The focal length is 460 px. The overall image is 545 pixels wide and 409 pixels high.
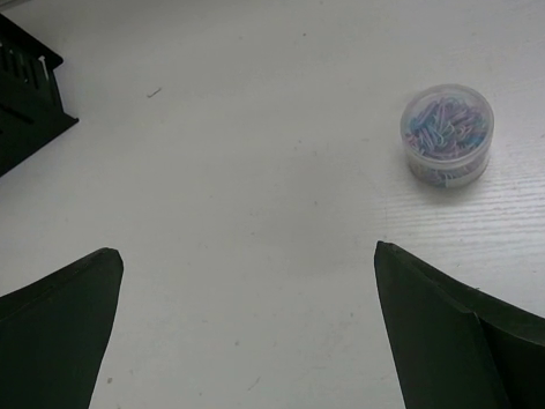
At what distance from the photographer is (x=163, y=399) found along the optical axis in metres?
0.38

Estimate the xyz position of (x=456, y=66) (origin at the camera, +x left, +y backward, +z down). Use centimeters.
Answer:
(-14.8, -36.6, -11.1)

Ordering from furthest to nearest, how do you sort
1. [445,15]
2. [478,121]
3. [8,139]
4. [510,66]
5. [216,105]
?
[8,139]
[216,105]
[445,15]
[510,66]
[478,121]

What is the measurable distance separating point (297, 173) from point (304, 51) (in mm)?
122

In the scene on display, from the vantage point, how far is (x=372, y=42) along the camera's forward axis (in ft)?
1.31

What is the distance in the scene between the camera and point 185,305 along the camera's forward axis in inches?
15.56

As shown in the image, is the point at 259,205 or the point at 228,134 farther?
the point at 228,134

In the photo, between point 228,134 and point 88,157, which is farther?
point 88,157

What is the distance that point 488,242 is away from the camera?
1.055 feet

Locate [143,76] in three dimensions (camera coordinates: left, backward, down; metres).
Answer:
(0.141, -0.493, -0.140)

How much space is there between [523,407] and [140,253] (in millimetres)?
397

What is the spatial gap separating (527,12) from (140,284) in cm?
39.8

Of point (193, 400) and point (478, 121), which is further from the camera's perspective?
point (193, 400)

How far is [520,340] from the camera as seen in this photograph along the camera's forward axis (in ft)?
0.23

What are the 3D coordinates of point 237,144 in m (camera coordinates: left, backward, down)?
(0.033, -0.423, -0.055)

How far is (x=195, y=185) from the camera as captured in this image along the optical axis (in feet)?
1.40

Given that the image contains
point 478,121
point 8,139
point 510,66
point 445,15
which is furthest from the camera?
point 8,139

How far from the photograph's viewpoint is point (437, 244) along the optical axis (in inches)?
13.15

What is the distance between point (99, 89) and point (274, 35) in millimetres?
214

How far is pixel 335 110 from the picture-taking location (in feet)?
1.29

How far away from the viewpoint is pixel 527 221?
31.6cm

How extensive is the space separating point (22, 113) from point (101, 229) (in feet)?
0.49
